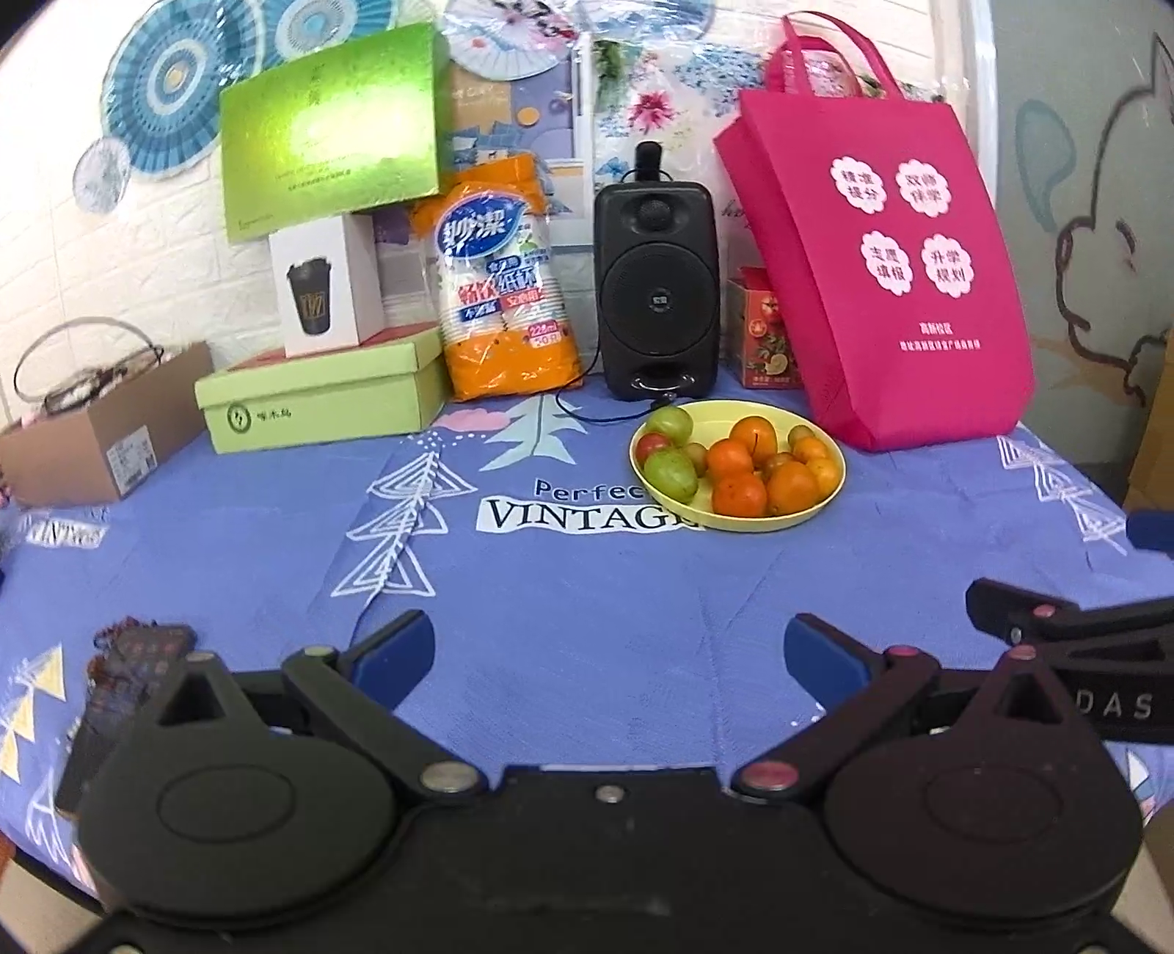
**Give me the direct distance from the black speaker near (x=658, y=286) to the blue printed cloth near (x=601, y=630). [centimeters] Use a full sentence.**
The segment joining the black speaker near (x=658, y=286) and the blue printed cloth near (x=601, y=630) has a length of 35.7 cm.

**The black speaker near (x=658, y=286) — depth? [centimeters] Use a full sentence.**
The camera is separated from the black speaker near (x=658, y=286) by 52.3 cm.

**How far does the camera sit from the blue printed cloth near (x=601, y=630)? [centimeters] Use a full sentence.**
The blue printed cloth near (x=601, y=630) is at a depth of 31.1 cm.

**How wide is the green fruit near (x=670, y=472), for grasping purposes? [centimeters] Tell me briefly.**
The green fruit near (x=670, y=472) measures 4.4 cm across.

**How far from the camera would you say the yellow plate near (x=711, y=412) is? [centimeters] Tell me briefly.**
The yellow plate near (x=711, y=412) sits 52.3 cm from the camera.

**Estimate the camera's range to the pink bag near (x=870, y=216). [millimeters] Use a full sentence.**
From the lens, the pink bag near (x=870, y=216) is about 481 mm away.

